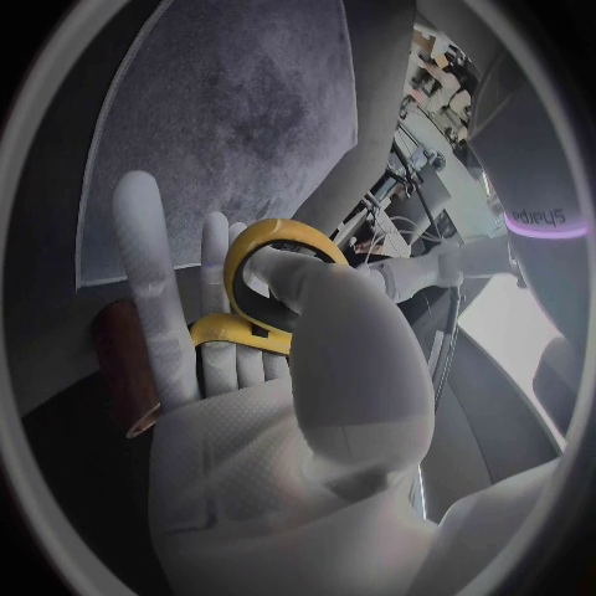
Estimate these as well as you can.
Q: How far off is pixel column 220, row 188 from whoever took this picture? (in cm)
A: 15.6cm
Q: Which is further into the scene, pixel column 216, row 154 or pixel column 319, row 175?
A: Pixel column 319, row 175
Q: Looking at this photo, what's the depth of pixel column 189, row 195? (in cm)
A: 13.3cm
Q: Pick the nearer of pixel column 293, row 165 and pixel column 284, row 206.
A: Pixel column 293, row 165
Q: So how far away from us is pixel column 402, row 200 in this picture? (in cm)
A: 114.0cm
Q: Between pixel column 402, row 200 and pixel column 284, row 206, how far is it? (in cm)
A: 136.9cm
